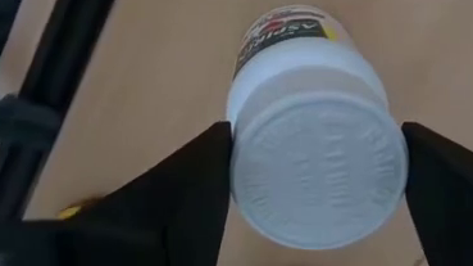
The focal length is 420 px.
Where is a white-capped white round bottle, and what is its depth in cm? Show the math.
Location: (319, 153)
Opposite edges: (233, 132), (394, 121)
Size in pixels = √((394 − 233)² + (132 − 121)²) = 161 px
Physical size ≈ 3.6 cm
Distance = focal length × physical size / size in pixels = 420 × 3.6 / 161 = 9.4 cm
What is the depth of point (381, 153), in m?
0.09
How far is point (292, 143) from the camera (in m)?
0.09
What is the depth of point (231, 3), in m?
0.17
